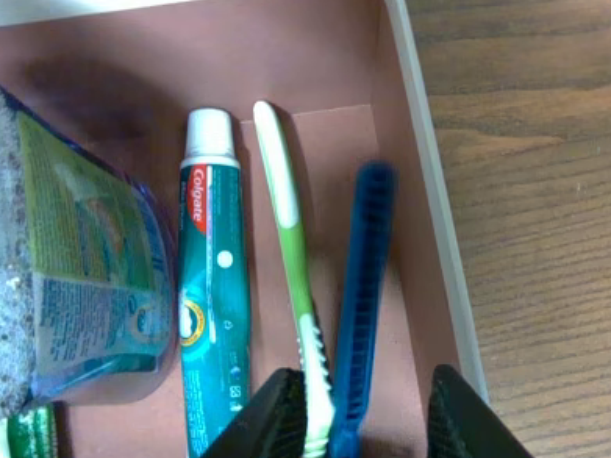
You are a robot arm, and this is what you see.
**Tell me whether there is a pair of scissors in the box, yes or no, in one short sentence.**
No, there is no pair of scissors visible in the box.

**The surface at column 17, row 280 — depth? Answer in a sentence.**
It's about 0.100 m away.

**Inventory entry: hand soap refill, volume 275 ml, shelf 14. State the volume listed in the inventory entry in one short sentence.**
The listed volume is 275 ml.

**How much farther into the scene does the surface at column 464, row 143 lie than the surface at column 25, row 343? Tell me briefly.**
0.099 m more distance.

**Find the distance between the white cap seen at column 210, row 133 and the camera. Tell me briefly.**
Looks like 0.190 m.

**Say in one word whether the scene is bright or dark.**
Bright

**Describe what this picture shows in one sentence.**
A gripper reaches into an open box on a wooden surface, which holds a tube of Colgate toothpaste, a green and white toothbrush, a long blue item and a clear plastic package with a green label.

